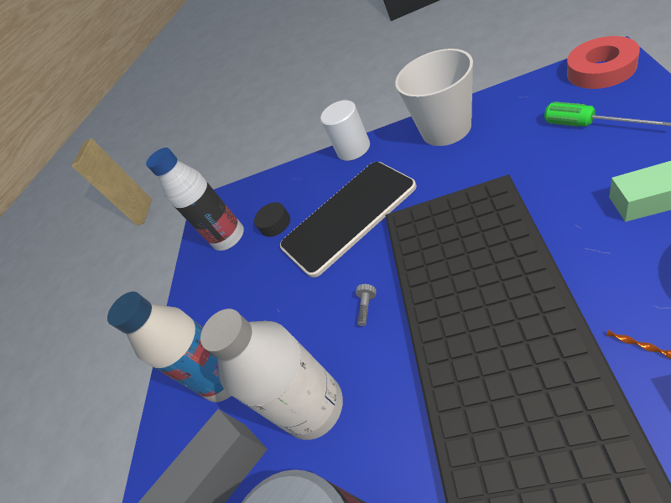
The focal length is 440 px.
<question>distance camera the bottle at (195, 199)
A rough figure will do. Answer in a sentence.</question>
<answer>The camera depth at the bottle at (195, 199) is 492 millimeters.</answer>
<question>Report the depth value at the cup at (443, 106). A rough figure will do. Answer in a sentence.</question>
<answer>The range from the camera to the cup at (443, 106) is 465 millimeters.</answer>
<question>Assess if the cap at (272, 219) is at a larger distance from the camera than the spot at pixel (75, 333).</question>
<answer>No.</answer>
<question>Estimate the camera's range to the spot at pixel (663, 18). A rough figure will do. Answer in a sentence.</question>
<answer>From where the picture was taken, the spot at pixel (663, 18) is about 1407 millimeters away.</answer>
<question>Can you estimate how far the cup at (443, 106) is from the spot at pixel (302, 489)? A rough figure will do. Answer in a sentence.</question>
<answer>A straight line from the spot at pixel (302, 489) to the cup at (443, 106) would be 388 millimeters long.</answer>
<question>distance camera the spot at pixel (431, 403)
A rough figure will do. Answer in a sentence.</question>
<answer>The camera sees the spot at pixel (431, 403) at a depth of 329 millimeters.</answer>
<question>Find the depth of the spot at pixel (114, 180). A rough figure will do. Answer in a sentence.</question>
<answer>The range from the camera to the spot at pixel (114, 180) is 1733 millimeters.</answer>
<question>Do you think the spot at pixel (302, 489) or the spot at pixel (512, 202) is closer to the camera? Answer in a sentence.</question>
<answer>For the spot at pixel (302, 489) versus the spot at pixel (512, 202), closer to the camera is the spot at pixel (302, 489).</answer>
